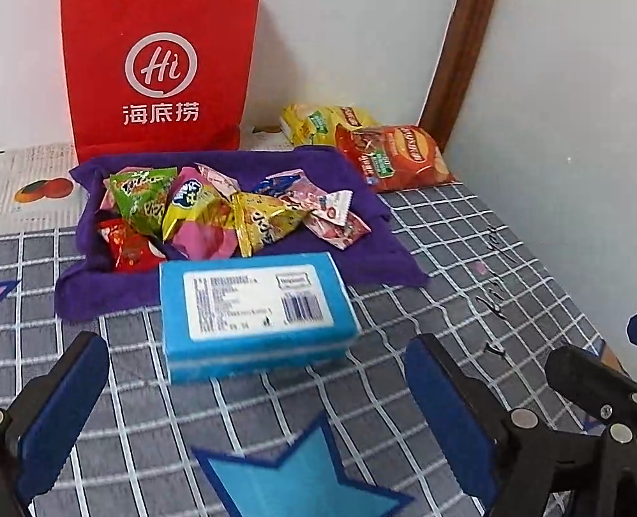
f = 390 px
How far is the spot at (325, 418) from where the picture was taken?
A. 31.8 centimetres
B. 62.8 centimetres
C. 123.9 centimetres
A. 31.8 centimetres
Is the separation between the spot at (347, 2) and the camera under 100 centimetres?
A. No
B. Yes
B. Yes
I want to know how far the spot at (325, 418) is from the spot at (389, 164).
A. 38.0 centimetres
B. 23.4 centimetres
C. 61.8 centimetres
A. 38.0 centimetres
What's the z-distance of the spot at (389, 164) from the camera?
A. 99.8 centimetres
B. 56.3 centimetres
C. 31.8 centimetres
B. 56.3 centimetres
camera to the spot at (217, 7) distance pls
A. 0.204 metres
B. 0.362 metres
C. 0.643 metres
B. 0.362 metres
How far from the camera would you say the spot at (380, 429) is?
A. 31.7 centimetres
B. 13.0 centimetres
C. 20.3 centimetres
A. 31.7 centimetres
